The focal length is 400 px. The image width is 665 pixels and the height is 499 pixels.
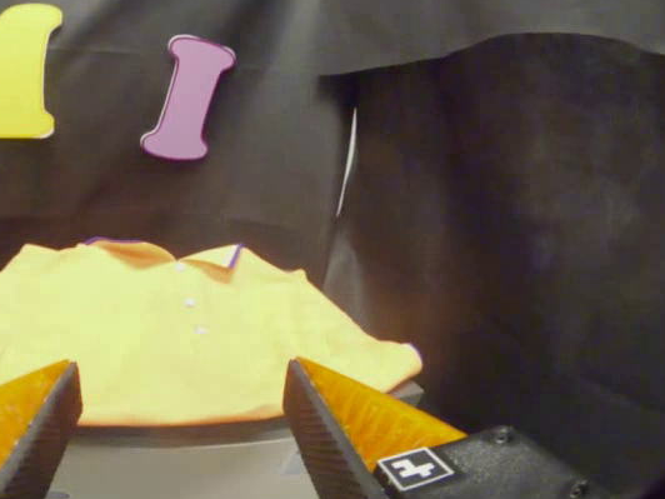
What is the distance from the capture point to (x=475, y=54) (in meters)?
0.545

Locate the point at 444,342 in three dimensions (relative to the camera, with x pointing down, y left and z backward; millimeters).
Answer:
(184, -208, -676)

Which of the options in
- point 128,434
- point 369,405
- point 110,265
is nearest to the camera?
point 369,405

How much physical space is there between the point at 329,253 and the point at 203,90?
1.525 feet

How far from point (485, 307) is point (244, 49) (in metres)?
0.714

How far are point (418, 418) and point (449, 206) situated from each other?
578 mm

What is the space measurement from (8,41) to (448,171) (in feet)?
2.755

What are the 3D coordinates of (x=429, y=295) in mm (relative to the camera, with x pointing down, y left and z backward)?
(94, -176, -698)

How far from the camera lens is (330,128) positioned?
792 millimetres

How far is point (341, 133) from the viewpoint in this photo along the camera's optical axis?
0.802 metres

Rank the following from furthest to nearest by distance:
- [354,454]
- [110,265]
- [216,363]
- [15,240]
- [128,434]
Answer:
[15,240], [110,265], [216,363], [128,434], [354,454]

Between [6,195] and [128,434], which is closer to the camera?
[128,434]

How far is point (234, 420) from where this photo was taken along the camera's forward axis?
0.728 feet

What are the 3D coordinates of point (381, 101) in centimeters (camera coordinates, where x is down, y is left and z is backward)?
(-30.8, -11.0, -71.5)

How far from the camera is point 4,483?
0.051 metres

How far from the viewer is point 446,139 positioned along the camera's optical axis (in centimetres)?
62.8

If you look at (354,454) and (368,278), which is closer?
(354,454)

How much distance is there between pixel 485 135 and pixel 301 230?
440 millimetres

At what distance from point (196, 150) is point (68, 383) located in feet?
2.367

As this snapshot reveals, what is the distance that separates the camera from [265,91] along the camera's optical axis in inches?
29.87

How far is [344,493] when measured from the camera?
0.085 m

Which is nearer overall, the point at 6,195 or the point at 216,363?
the point at 216,363

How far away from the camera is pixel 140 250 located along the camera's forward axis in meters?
0.367
